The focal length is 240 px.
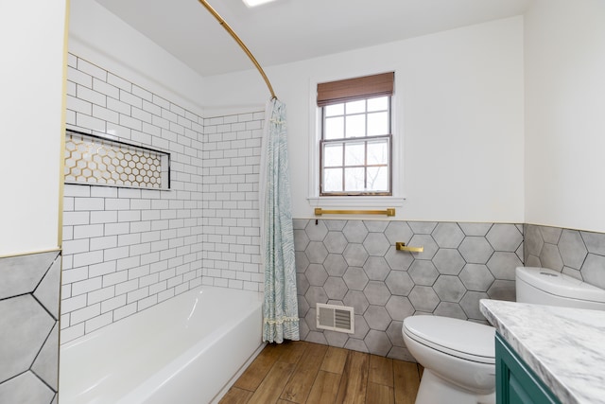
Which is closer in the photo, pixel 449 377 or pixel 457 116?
pixel 449 377

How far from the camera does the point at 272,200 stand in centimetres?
197

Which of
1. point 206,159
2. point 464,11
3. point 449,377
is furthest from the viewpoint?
point 206,159

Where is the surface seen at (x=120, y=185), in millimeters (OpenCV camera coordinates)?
(-1239, -109, 1634)

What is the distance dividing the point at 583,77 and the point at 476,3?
2.66ft

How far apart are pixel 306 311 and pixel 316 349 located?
0.29 m

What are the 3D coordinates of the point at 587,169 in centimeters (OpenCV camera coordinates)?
(133, -15, 112)

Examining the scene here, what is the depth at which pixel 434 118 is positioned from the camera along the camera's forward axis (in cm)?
180

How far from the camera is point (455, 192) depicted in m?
1.75

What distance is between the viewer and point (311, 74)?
83.1 inches

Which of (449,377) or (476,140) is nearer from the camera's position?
(449,377)

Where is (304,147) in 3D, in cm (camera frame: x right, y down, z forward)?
(2, -48, 212)

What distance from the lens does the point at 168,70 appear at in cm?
206

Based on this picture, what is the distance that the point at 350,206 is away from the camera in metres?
1.99

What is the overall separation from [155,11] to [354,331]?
2.74 m

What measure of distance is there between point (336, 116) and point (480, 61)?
3.57ft

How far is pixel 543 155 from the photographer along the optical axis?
144 cm

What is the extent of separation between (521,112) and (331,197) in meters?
1.43

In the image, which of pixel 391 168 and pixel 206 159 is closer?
pixel 391 168

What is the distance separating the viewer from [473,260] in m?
1.70

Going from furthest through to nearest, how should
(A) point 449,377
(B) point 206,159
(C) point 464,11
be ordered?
(B) point 206,159 > (C) point 464,11 > (A) point 449,377

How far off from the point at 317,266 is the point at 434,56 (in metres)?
1.88

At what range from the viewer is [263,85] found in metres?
2.25
